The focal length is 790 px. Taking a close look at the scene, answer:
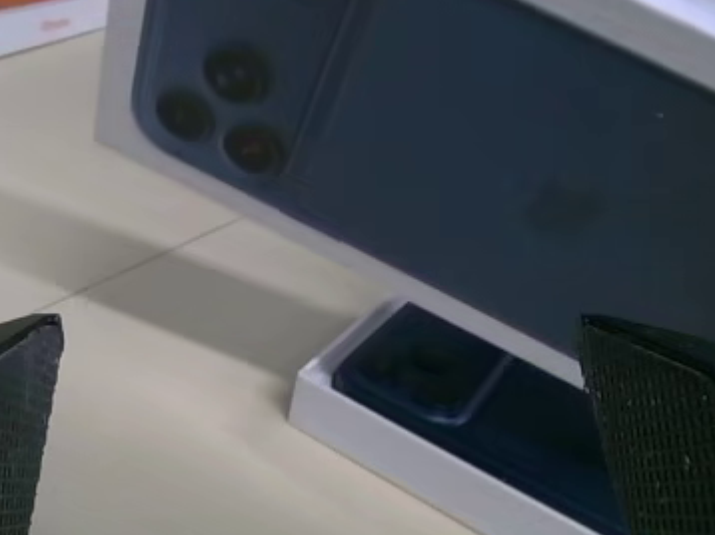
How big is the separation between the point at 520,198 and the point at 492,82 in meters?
0.029

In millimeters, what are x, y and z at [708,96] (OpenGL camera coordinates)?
(65, 32, -157)

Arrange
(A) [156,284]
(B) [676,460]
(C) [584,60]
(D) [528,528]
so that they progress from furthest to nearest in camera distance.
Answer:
(A) [156,284] > (D) [528,528] > (C) [584,60] > (B) [676,460]

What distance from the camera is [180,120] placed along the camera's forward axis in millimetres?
198

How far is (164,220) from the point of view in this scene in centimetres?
35.7

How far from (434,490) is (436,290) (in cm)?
6.6

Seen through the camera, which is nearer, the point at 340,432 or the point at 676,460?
the point at 676,460

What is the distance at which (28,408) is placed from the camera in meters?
0.082

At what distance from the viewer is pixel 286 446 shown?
9.77 inches

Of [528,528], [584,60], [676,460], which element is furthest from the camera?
[528,528]

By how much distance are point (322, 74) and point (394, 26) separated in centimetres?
2.1

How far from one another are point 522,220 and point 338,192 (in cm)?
4.4

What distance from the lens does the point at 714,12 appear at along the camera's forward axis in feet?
0.502

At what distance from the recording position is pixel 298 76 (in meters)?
0.180

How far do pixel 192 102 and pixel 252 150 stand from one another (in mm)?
19

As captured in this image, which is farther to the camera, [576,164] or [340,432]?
[340,432]

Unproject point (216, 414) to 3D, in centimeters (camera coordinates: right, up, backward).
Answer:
(-4.6, -4.8, -25.4)

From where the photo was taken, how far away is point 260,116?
0.190 meters

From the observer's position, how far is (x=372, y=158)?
0.188 m

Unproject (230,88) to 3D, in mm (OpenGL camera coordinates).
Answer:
(-31, 43, -187)

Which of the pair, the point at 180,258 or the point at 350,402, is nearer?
the point at 350,402

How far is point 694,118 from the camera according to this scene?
0.161 meters

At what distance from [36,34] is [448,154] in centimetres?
45.2
